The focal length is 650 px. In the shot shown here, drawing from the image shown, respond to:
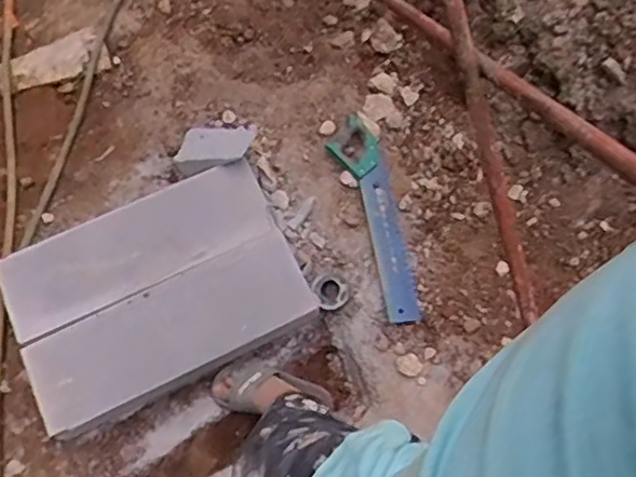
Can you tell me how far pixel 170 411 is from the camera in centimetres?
138.8

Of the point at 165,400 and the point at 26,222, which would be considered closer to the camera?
the point at 165,400

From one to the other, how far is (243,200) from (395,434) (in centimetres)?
90.4

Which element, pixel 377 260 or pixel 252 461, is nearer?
pixel 252 461

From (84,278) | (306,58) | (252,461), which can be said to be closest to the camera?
(252,461)

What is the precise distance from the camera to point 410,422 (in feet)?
4.414

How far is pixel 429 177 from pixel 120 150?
75.2 centimetres

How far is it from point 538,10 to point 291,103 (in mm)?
599

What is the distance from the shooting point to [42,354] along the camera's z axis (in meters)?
1.324

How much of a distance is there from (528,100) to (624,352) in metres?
0.582

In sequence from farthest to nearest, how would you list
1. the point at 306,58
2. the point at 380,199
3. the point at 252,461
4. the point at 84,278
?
1. the point at 306,58
2. the point at 380,199
3. the point at 84,278
4. the point at 252,461

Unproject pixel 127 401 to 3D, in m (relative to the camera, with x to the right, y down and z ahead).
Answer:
(-0.403, 0.347, 1.380)

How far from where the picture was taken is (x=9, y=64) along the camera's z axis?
1700 mm

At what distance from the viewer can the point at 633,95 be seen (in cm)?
128.2

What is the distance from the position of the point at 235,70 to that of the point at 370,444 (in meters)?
1.236

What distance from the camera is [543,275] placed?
136.1 cm

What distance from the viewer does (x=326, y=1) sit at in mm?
1727

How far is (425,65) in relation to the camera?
1.649 meters

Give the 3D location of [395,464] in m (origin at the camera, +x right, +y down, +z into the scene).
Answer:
(0.068, 0.199, 0.573)

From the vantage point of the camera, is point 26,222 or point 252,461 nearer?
point 252,461

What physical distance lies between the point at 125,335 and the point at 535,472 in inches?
52.38

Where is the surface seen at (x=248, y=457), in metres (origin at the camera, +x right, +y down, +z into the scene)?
(-0.089, 0.280, 0.835)

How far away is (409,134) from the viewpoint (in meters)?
1.579
